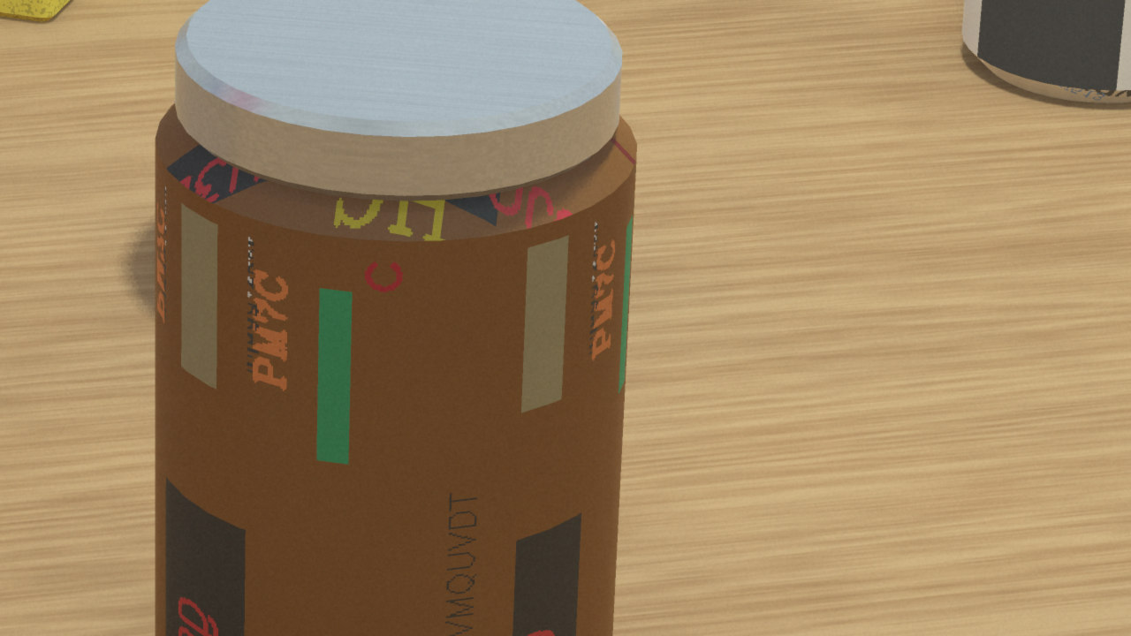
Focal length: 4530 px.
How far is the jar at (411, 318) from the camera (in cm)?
81.6
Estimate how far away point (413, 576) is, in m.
0.80
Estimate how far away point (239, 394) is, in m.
0.80
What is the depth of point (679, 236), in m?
1.07
